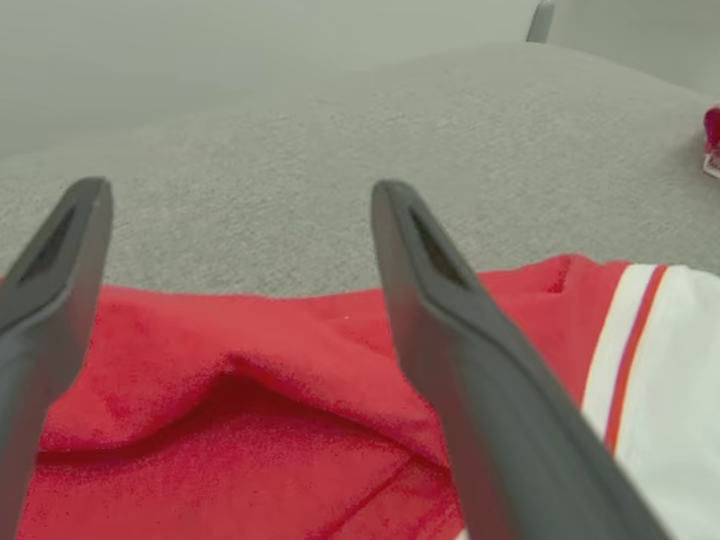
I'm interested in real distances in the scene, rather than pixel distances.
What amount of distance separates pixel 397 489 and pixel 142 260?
129 mm

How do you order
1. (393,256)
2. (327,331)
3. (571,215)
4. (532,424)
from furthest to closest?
1. (571,215)
2. (327,331)
3. (393,256)
4. (532,424)

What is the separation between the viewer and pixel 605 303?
0.838 feet

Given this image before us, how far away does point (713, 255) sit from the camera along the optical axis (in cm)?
34.2

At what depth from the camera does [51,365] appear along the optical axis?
77 mm

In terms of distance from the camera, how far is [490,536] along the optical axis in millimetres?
73

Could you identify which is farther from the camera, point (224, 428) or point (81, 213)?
point (224, 428)

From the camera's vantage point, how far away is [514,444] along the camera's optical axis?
73mm

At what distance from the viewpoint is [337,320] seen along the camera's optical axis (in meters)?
0.229

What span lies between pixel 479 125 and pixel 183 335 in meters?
0.270

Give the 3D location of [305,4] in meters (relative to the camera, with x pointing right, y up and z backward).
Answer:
(-0.058, 0.314, -0.740)

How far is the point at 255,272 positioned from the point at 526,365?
19.1 cm

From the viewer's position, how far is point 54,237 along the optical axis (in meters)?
0.085

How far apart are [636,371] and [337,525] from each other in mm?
119

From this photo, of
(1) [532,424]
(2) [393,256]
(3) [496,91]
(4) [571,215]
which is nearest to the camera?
(1) [532,424]

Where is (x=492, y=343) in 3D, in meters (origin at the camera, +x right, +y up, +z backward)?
(0.015, -0.008, -0.081)

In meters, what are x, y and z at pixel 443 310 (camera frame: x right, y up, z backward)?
(0.010, -0.004, -0.085)

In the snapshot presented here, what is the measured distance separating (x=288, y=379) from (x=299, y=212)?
0.415 ft

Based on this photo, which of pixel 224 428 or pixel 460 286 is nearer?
pixel 460 286

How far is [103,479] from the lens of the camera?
16.4 centimetres

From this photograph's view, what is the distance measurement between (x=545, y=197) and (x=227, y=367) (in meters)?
0.220

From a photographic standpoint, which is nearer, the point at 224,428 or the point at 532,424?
the point at 532,424

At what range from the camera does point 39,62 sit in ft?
1.825
